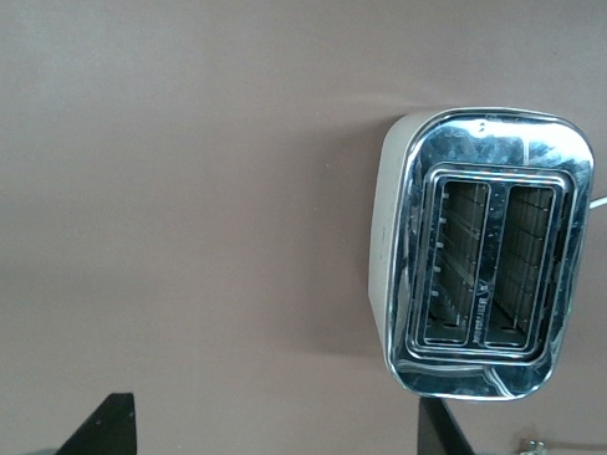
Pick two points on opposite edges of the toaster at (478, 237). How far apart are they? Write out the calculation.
Real size ≈ 24.4 cm
Edges: (461, 397), (492, 108)
Size in pixels = √((492 − 461)² + (397 − 108)²) = 291 px
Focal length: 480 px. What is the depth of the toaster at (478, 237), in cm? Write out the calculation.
Depth = focal length × real size ÷ size in pixels = 480 × 24.4 ÷ 291 = 40.2 cm
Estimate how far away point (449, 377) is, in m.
0.416
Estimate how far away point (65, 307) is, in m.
0.598
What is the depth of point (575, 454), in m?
0.638
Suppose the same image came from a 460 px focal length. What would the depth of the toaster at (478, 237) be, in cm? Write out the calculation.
Depth = focal length × real size ÷ size in pixels = 460 × 24.4 ÷ 291 = 38.6 cm
